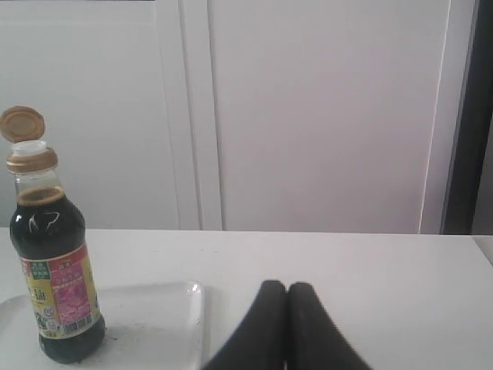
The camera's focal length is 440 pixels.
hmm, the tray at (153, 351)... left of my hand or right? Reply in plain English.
Should be left.
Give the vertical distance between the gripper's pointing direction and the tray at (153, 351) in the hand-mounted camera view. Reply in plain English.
Move 26.0cm down.
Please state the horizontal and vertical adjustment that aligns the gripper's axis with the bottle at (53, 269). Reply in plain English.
Move the gripper 22.1cm left and 14.3cm down.
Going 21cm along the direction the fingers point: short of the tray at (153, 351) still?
yes
